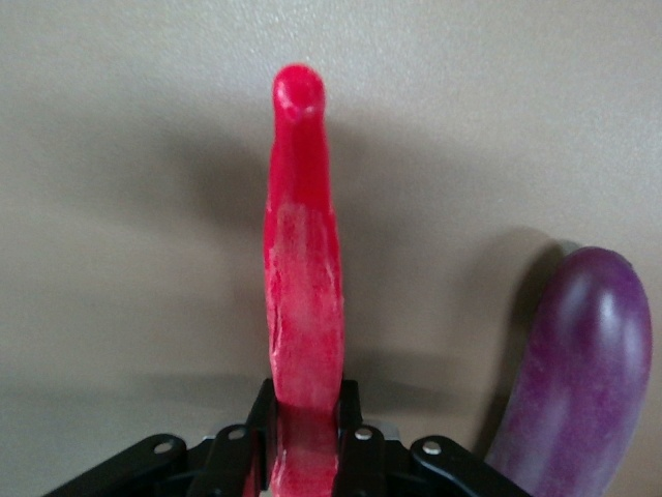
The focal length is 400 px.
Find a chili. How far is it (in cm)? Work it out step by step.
Pixel: (304, 268)
Endpoints: (265, 282), (342, 280)
Apparent size = sqrt((342 - 265)^2 + (282 - 280)^2) = 77 px
Real size ≈ 2.2 cm
Distance from the camera = focal length * real size / apparent size = 400 * 2.2 / 77 = 11.4 cm
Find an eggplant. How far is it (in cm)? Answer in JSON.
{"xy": [583, 373], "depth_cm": 12.3}
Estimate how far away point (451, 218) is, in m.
0.14
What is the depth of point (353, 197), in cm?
13.1
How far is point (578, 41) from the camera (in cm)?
12.0
